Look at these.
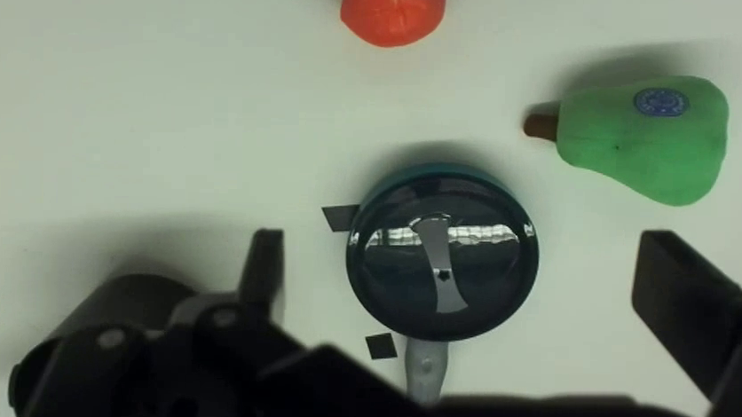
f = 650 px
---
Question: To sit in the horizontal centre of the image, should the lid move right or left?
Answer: left

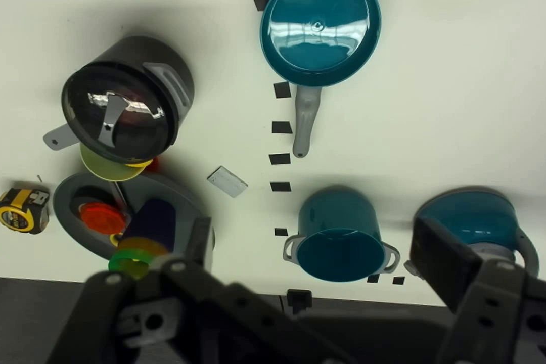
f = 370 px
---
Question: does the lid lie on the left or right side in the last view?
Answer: left

